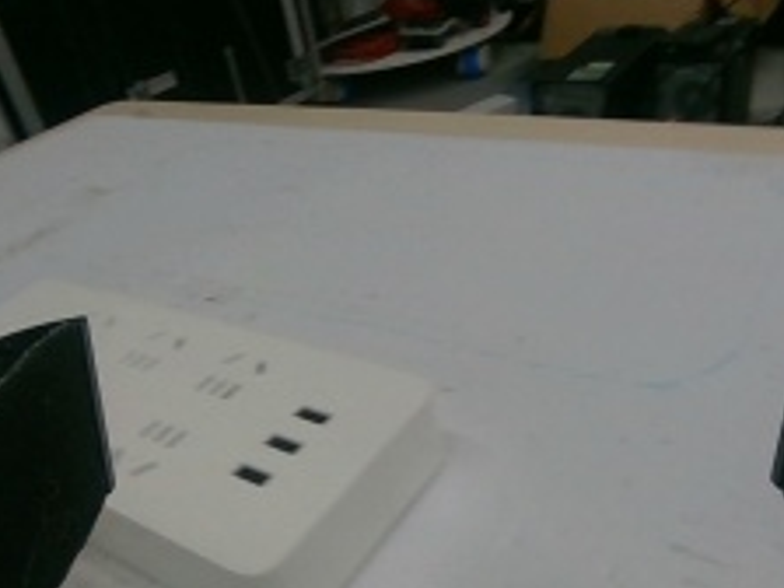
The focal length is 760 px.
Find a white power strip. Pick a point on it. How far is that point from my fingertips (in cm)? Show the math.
Where the fingertips would meet: at (440, 435), depth ≈ 11.2 cm
White power strip: at (274, 439), depth ≈ 22.7 cm
Ahead = object depth − fingertip depth = 22.7 − 11.2 = 11.5 cm
Right of the fingertips ≈ -4.0 cm
Down from the fingertips ≈ 0.8 cm
Total distance = √(ahead² + right² + down²) = √(11.5² + (-4.0)² + 0.8²) = 12.2 cm
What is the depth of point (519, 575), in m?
0.209
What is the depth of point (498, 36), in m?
2.801
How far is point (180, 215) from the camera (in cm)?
46.3
